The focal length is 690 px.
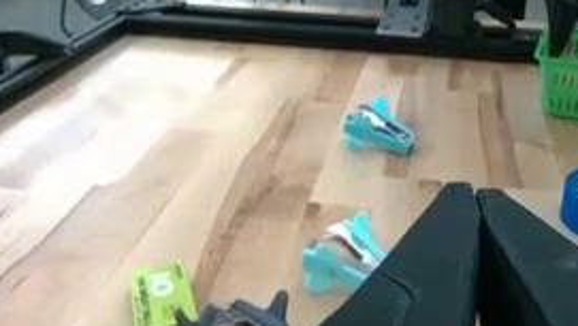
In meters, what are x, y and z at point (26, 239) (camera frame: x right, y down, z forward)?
(-0.145, 0.042, 0.426)

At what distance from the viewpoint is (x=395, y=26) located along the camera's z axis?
766mm

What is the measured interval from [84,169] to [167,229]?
100mm

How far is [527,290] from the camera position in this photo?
2.79 inches

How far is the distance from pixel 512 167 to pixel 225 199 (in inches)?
8.30

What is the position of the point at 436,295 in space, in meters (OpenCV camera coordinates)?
(0.015, 0.013, 0.069)

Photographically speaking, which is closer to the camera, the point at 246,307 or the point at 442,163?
the point at 246,307

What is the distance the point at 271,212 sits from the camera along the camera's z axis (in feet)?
1.486

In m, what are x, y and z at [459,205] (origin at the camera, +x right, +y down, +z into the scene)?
(0.024, 0.006, 0.095)

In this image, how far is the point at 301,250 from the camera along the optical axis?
0.418 meters

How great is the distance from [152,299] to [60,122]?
10.08 inches

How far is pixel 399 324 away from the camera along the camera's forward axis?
2.52 inches

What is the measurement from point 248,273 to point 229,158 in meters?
0.137

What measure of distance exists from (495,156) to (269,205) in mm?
181

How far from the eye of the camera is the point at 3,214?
1.486 ft

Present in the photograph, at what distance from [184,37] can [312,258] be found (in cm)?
46.8

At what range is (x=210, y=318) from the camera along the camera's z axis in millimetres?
348

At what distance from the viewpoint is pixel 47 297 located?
0.380 m

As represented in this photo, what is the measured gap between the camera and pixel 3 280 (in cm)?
39.3
